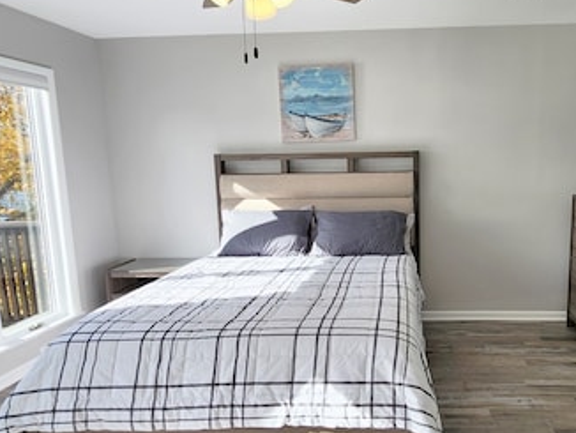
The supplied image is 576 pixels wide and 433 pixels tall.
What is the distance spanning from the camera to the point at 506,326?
11.3 ft

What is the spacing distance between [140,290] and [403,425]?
1.68 meters

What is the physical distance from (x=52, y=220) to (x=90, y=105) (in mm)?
960

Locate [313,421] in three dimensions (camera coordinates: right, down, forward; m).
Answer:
(0.11, 0.76, 1.72)

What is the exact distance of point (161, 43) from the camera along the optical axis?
4097 mm

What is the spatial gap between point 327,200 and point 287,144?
60 cm

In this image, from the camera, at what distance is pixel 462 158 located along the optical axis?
3.52 m

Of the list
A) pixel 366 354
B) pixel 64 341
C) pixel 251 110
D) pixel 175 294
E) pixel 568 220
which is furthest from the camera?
pixel 251 110

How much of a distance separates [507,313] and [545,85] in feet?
6.11

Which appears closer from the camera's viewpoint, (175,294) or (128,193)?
(175,294)

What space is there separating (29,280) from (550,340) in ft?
12.4

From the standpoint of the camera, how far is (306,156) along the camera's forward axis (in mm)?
3811

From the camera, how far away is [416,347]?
5.89 ft

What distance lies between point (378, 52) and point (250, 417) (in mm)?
2859

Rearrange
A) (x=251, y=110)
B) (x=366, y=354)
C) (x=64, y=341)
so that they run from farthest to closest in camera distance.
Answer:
(x=251, y=110) > (x=64, y=341) > (x=366, y=354)

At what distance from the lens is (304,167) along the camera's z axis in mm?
3868

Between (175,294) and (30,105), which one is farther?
(30,105)

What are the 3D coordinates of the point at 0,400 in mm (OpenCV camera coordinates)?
(-1647, 1111, 3225)

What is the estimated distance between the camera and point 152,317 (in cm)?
217

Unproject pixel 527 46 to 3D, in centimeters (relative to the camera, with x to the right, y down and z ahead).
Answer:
(185, -131, 330)

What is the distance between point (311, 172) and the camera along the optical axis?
3.83 metres

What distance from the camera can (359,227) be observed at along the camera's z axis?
10.9 feet

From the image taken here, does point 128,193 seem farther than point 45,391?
Yes
